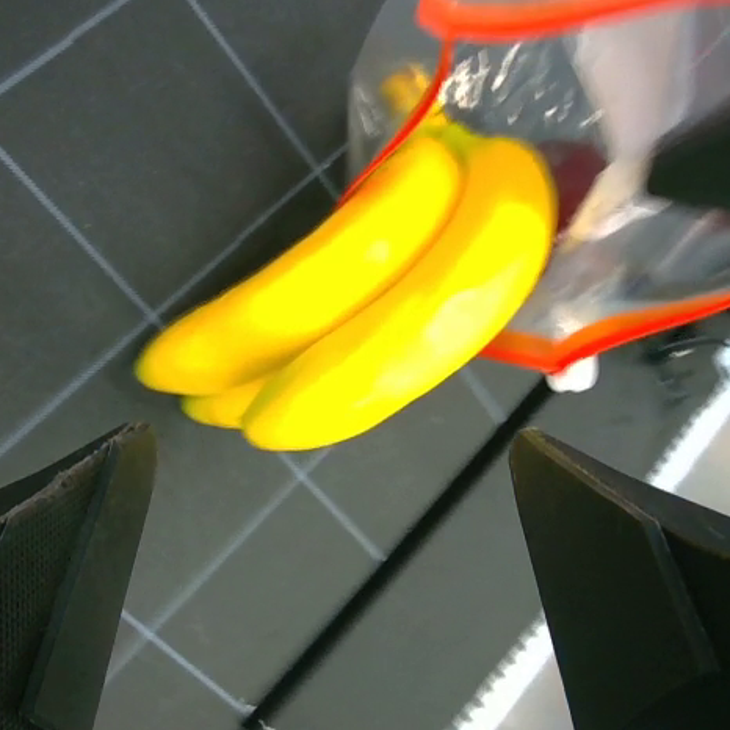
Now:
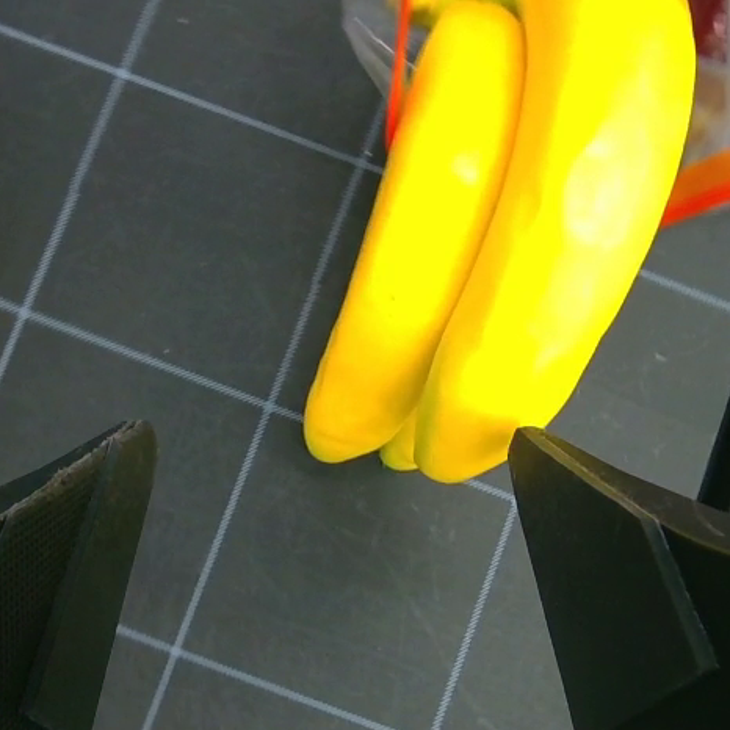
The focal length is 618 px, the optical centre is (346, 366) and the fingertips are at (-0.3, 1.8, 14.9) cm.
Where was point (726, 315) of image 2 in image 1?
[487, 412]
